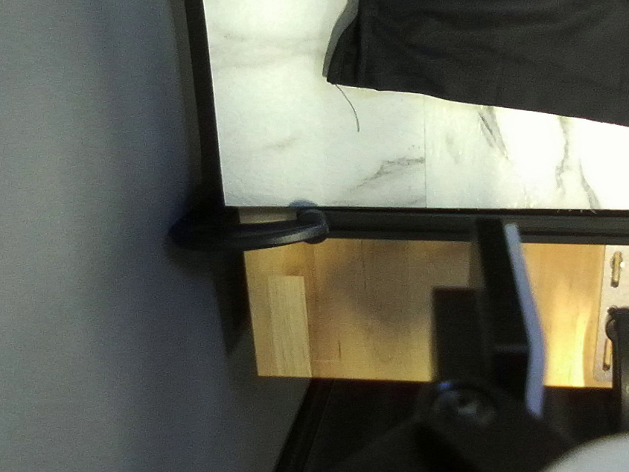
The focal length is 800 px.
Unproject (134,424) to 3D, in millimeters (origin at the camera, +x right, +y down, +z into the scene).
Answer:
(-121, 129, 570)

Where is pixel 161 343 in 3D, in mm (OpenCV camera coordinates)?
(-110, 78, 607)

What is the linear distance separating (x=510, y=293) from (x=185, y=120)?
536 millimetres

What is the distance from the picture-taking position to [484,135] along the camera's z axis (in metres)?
0.584

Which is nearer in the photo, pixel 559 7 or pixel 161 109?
pixel 559 7

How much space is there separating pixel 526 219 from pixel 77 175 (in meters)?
0.313

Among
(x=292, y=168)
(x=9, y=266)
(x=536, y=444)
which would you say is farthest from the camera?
(x=292, y=168)

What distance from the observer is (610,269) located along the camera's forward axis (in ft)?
1.973

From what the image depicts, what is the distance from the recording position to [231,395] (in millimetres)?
765

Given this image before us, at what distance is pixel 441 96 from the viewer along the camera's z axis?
0.578m

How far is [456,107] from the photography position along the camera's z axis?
0.580 metres

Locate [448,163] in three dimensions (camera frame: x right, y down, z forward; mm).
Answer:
(99, -54, 598)

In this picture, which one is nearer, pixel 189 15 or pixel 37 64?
pixel 37 64

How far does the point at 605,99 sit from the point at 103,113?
0.332 meters

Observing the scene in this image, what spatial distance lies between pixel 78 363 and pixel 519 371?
426 mm

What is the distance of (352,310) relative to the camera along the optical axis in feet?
2.204

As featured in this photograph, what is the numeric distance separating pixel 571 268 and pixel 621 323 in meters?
0.059

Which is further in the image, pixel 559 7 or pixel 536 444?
pixel 559 7

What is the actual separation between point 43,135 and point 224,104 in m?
0.181

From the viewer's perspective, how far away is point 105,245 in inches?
20.66

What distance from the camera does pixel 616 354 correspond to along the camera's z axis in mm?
610

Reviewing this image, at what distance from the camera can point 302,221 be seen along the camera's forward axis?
616 millimetres

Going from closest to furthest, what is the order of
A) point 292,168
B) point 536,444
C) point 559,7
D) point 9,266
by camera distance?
1. point 536,444
2. point 9,266
3. point 559,7
4. point 292,168
